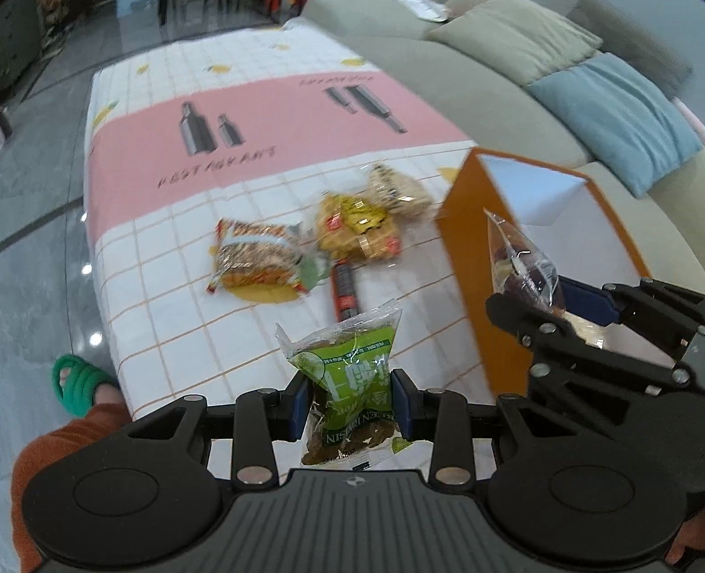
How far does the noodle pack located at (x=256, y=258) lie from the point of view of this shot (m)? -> I'd estimate 0.285 metres.
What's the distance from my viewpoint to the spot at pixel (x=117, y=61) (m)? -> The spot at pixel (x=117, y=61) sits about 1.484 metres away.
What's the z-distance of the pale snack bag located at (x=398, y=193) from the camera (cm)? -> Roughly 35.7 centimetres.
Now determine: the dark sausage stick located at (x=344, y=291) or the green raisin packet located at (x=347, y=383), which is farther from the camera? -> I'd go with the dark sausage stick.
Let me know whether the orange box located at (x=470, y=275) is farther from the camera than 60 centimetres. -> nope
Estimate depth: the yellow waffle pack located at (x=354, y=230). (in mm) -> The yellow waffle pack located at (x=354, y=230) sits about 332 millimetres away.
